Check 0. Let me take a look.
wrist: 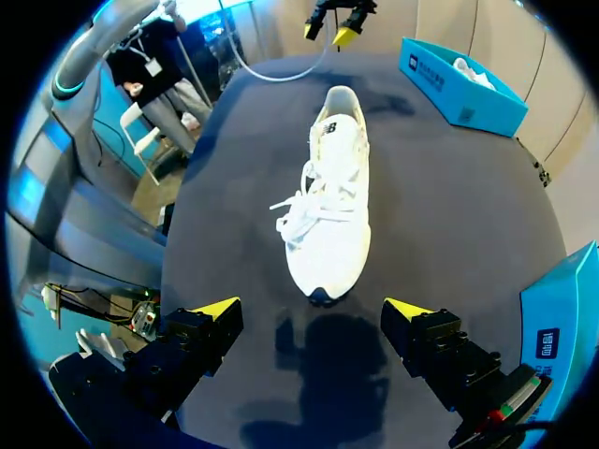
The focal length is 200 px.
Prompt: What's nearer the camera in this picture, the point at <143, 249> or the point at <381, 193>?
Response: The point at <381, 193> is closest.

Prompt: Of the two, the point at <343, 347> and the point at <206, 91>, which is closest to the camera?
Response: I'd say the point at <343, 347>.

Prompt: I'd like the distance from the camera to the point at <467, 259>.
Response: The depth is 23.2 centimeters.

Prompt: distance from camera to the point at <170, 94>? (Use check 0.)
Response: Somewhere near 81.1 centimeters.

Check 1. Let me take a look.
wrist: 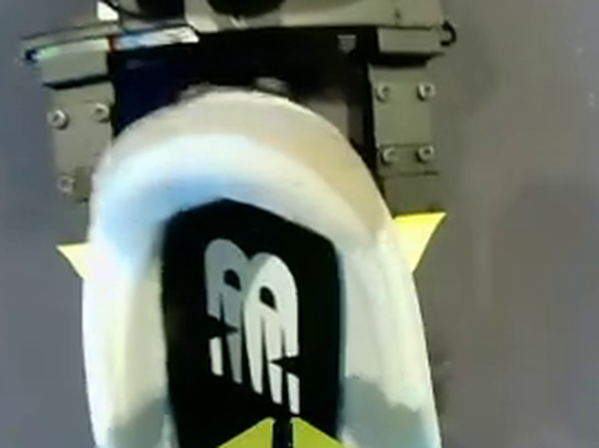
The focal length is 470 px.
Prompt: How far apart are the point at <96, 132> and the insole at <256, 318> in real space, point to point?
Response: approx 7.7 centimeters

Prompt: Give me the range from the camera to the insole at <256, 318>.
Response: Somewhere near 14.6 centimeters.

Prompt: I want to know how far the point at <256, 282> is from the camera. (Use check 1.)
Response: Roughly 14.6 centimeters.

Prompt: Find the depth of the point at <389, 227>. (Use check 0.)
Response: The depth is 26.9 centimeters.

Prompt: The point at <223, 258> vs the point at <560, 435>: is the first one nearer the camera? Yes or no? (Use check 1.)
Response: Yes.

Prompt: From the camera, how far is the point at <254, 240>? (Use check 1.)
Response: Depth: 14.4 centimeters.

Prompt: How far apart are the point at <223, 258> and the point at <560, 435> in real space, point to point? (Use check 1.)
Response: Straight line: 18.7 centimeters.

